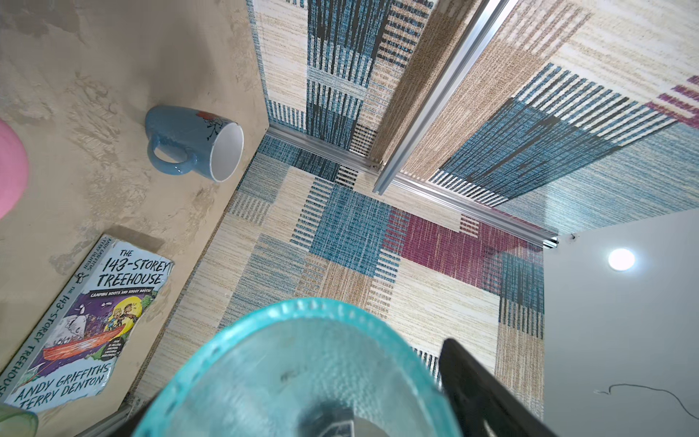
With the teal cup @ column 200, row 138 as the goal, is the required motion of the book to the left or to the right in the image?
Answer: right
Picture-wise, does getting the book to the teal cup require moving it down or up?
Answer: up
